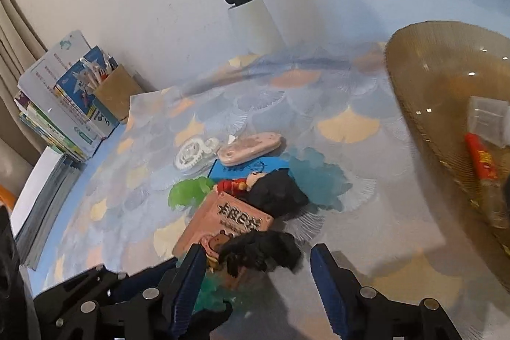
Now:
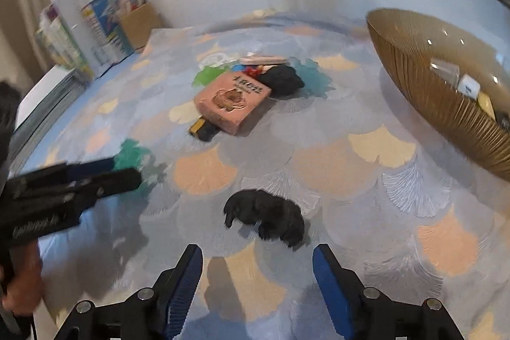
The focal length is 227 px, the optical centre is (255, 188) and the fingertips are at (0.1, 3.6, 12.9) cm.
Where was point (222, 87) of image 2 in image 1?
[205, 229]
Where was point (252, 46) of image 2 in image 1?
[233, 119]
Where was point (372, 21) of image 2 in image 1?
[389, 60]
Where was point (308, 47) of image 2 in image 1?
[305, 107]
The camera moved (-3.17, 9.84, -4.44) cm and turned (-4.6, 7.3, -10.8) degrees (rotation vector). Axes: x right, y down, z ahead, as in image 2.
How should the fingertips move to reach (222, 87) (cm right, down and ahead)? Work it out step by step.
In image 1: (205, 229)
Lens distortion: too large to triangulate
Depth by eye ≈ 18.6 cm
Right of the camera ≈ -3.0 cm
Down from the camera ≈ -9.0 cm
From the fingertips = (right, down, depth) - fingertips = (-3.0, -9.0, 18.6) - (0.1, 3.6, 12.9) = (-3.1, -12.6, 5.7) cm
Between the fingers? no
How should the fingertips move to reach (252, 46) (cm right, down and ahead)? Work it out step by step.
In image 1: (233, 119)
Lens distortion: too large to triangulate
Depth by eye ≈ 26.6 cm
Right of the camera ≈ -0.4 cm
Down from the camera ≈ -19.6 cm
From the fingertips = (right, down, depth) - fingertips = (-0.4, -19.6, 26.6) - (0.1, 3.6, 12.9) = (-0.5, -23.2, 13.7) cm
Between the fingers? no
